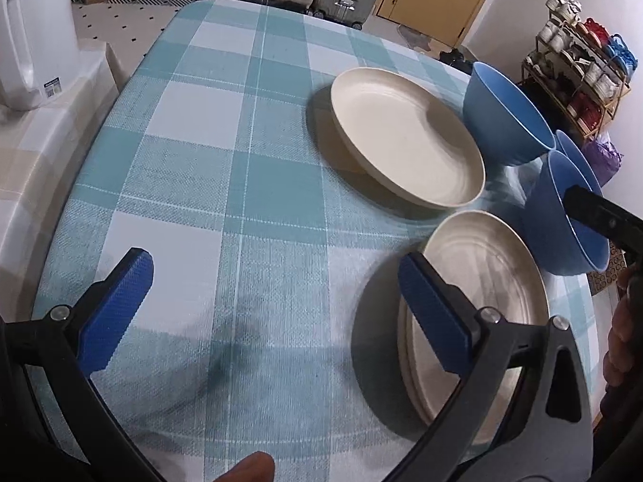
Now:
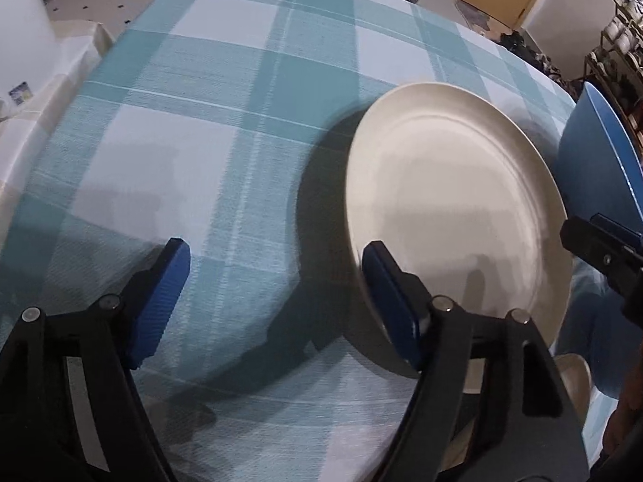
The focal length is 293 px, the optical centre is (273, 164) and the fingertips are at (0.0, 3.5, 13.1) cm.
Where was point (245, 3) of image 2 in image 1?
[233, 28]
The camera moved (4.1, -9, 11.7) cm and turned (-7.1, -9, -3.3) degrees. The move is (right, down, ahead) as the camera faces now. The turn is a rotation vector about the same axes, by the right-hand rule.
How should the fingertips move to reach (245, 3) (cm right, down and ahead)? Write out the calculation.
In image 1: (233, 28)
Lens distortion: large, but it mostly cancels out here
Corrected for the turn = (233, 28) rotated by (7.1, 9, 3.3) degrees = (288, -19)
Disparity in x = 288 − 245 = 43 px
Pixels from centre = 288 − 273 = 15 px
Depth = (focal length × move right − pixels from centre × move ahead) ÷ disparity = (293 × 4.1 − 15 × 11.7) ÷ 43 = (1201.3 − 175.5) ÷ 43 = 1025.8 ÷ 43 = 23.9 cm
Right of the camera ≈ -2.6 cm
Down from the camera ≈ -14.8 cm
From the fingertips = (right, down, depth) − fingertips = (-2.6, -14.8, 23.9) − (0.0, 3.5, 13.1) = (-2.6, -18.3, 10.8) cm
Would the fingertips close on that exact spot? no
